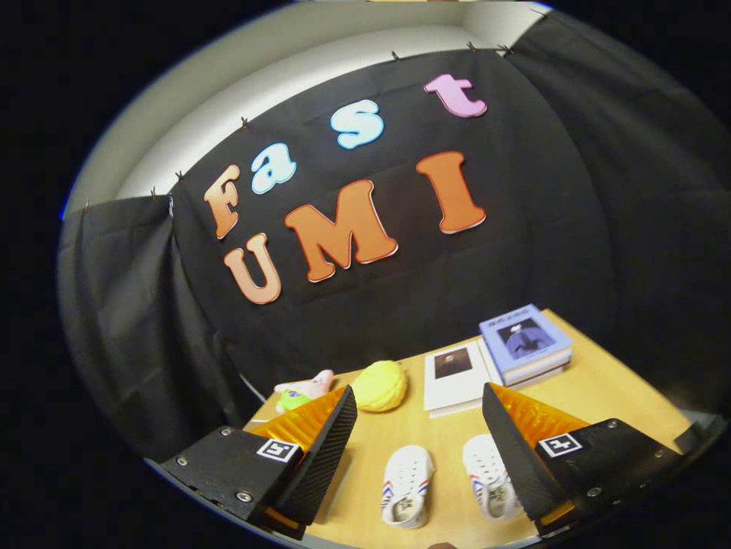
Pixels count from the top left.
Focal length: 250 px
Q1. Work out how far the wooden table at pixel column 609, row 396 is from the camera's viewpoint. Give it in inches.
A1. 8.7 in.

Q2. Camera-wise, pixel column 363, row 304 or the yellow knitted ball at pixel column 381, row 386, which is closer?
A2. The yellow knitted ball at pixel column 381, row 386.

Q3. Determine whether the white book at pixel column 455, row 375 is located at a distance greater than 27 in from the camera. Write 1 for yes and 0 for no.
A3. 0

